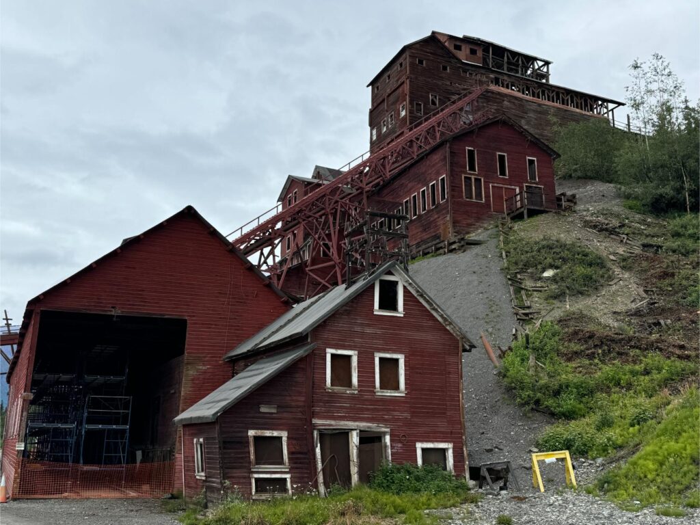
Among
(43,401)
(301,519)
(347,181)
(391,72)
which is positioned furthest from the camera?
(391,72)

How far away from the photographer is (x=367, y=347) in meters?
23.1

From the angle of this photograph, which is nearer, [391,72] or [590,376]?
[590,376]

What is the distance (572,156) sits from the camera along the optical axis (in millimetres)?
66000

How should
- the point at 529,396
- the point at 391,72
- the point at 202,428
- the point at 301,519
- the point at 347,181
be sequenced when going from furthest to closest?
the point at 391,72 > the point at 347,181 > the point at 529,396 > the point at 202,428 > the point at 301,519

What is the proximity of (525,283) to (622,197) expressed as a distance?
2215 cm

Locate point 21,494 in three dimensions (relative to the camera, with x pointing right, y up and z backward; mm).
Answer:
(-11311, -7992, -24062)

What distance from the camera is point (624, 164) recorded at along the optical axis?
55250mm

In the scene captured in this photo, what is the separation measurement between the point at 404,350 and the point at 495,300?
1367cm

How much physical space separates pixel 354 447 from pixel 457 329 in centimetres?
562

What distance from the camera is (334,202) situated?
48.7 meters

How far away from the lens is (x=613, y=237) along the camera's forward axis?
44156 millimetres

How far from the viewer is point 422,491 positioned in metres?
21.1

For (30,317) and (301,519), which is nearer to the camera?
(301,519)

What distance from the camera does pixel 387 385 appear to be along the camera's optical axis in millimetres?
23109

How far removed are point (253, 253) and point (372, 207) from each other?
35.8ft

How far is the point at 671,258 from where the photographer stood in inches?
1571

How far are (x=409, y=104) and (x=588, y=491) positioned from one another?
165 feet

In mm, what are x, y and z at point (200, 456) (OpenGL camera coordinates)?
(-4649, -6054, -21750)

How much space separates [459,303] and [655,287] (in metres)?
9.99

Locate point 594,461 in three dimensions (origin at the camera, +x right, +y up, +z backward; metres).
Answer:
(7.62, -6.19, -21.80)

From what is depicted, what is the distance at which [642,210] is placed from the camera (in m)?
51.2
